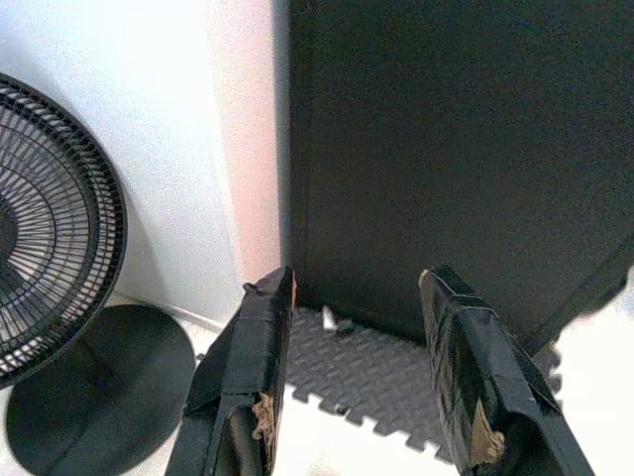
[request] The small white scrap located at column 330, row 320 or the surface at column 52, row 129: which one is nearer the camera? Reply in plain English.
[reply] It looks like the surface at column 52, row 129 is nearer.
[request] The surface at column 564, row 393 or the surface at column 584, row 290: which one is nearer the camera? Reply in plain English.
[reply] It looks like the surface at column 584, row 290 is nearer.
[request] The surface at column 79, row 180 or the surface at column 286, row 210: which one is nearer the camera? Reply in plain English.
[reply] It looks like the surface at column 79, row 180 is nearer.
[request] The surface at column 77, row 26 or the surface at column 307, row 94: which one is nearer the camera? Reply in plain English.
[reply] It looks like the surface at column 77, row 26 is nearer.
[request] What is the direct line distance between the small white scrap located at column 330, row 320 and the surface at column 307, row 94? Reply in plain English.
[reply] Around 47.5 centimeters, point to point.
